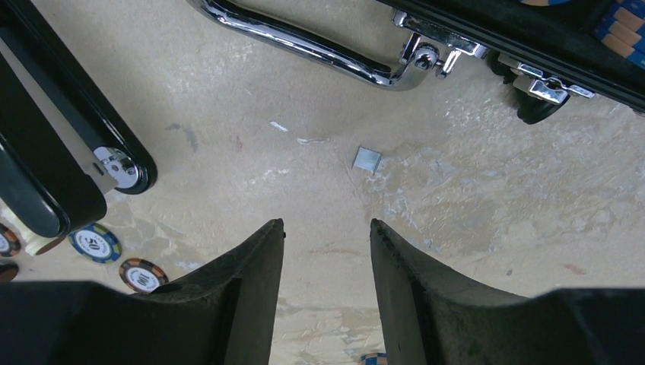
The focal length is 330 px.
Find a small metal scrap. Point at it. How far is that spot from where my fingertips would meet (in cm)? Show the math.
Where the fingertips would meet: at (324, 245), depth ≈ 14.8 cm
Small metal scrap: at (367, 160), depth ≈ 17.8 cm
Forward = object depth − fingertip depth = 17.8 − 14.8 = 3.0 cm
Right of the fingertips ≈ 2.3 cm
Down from the fingertips ≈ -4.1 cm
Distance = √(forward² + right² + down²) = √(3.0² + 2.3² + (-4.1)²) = 5.6 cm
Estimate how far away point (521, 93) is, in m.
0.142
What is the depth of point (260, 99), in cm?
16.9
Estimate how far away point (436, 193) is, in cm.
18.3
